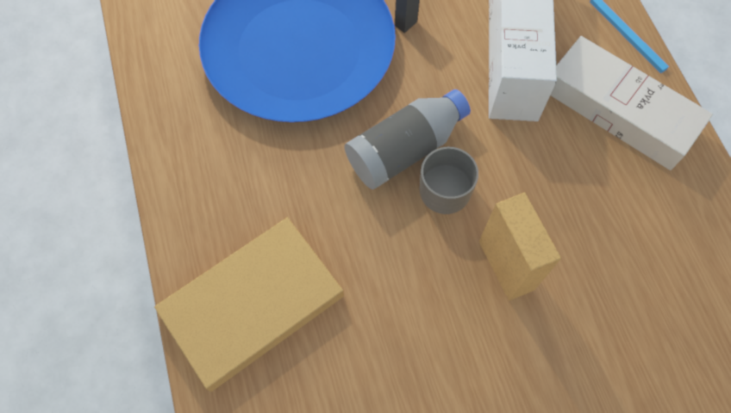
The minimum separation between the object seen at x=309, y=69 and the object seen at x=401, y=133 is 1.4 in.
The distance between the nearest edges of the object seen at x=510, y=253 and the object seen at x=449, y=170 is 1.4 in.
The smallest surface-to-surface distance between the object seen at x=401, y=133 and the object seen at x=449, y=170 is 0.3 in.
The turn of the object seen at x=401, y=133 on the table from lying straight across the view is 35 degrees.
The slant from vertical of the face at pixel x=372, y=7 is 59 degrees.
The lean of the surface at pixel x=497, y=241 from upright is 0 degrees.
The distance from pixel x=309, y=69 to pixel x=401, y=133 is 6.0 in.
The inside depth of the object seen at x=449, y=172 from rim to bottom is 1.4 in.
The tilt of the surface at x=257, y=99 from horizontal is 21 degrees.
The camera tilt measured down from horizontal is 67 degrees.
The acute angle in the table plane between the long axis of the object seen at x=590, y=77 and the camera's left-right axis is 39 degrees.
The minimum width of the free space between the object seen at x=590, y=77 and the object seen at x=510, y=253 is 6.3 in.
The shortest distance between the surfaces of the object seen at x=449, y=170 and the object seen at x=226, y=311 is 4.7 in.
